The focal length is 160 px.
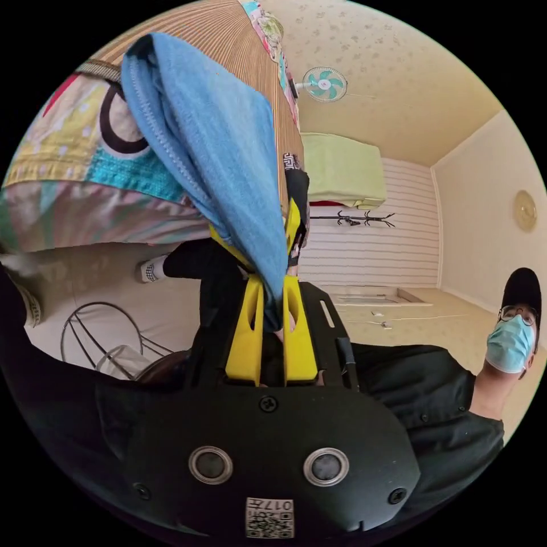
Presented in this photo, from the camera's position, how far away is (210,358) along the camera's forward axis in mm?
66

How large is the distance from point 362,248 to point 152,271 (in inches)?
102.05

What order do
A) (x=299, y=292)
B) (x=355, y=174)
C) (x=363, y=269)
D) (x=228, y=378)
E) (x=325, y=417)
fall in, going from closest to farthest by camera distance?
(x=325, y=417)
(x=228, y=378)
(x=299, y=292)
(x=355, y=174)
(x=363, y=269)

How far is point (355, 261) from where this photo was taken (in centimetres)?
238.2

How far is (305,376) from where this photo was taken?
0.200 ft

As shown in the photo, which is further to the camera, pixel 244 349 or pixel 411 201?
pixel 411 201

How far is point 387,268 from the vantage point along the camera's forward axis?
227.3 centimetres

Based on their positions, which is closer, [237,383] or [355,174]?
[237,383]

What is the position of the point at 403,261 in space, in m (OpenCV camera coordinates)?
(2.111, -0.296, 2.169)

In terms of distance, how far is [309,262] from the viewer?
8.506 ft

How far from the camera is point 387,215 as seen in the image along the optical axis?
2.057 m

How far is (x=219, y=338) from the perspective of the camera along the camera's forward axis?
2.94 inches

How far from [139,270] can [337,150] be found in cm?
247.4

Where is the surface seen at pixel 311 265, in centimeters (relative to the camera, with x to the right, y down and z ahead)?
(59.6, -21.9, 259.5)

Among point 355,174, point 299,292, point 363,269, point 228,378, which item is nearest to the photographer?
point 228,378

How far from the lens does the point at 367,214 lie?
2.101m

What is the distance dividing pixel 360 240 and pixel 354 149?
4.467 ft

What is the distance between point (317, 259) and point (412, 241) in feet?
5.531

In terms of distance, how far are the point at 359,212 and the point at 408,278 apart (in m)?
1.415

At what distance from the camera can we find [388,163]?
1.832m

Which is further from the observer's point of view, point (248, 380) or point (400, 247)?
point (400, 247)

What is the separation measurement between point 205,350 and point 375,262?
2783 mm

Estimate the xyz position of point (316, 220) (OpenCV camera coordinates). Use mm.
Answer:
(645, -902, 2366)
